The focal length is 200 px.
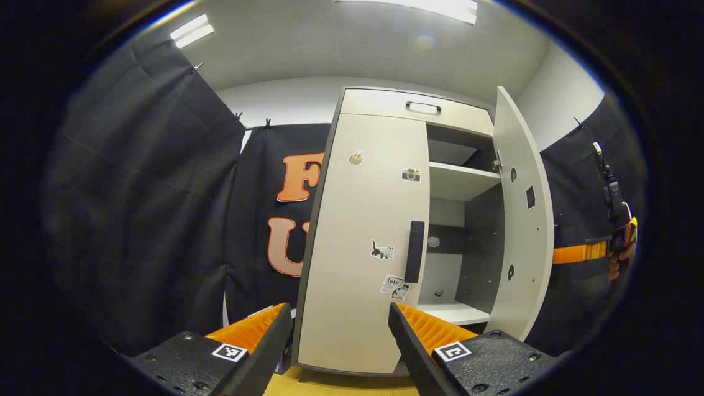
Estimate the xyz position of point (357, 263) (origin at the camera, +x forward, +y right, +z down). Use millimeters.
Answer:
(416, 14, 162)

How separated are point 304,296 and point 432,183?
0.53 m

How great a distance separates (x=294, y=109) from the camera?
6.394 feet

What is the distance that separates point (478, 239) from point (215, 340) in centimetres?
73.7

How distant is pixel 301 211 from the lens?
3.096 ft

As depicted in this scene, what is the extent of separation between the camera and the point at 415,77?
6.076 feet

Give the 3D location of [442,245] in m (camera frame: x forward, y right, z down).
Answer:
(0.713, 0.361, 0.207)

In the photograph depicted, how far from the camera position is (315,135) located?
3.584 ft

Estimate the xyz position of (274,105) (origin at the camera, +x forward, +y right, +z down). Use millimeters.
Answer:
(1983, -880, -1252)

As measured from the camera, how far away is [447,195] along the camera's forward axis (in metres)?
0.70

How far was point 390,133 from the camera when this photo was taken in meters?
0.53

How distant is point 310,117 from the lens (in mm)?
1912

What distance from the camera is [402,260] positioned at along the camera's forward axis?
0.41 metres

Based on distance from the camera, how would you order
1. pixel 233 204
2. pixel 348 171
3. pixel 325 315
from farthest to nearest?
pixel 233 204 > pixel 348 171 > pixel 325 315

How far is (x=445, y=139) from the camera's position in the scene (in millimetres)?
601

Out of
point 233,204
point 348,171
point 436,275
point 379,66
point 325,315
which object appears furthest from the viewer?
point 379,66

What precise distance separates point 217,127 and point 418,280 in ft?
3.68

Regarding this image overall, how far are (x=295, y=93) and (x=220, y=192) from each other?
1.78m

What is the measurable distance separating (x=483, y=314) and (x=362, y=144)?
0.66 m

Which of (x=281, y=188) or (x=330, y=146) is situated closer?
(x=330, y=146)

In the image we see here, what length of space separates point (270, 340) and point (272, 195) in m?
0.99

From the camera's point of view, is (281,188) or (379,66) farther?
(379,66)

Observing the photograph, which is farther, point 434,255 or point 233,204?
point 233,204
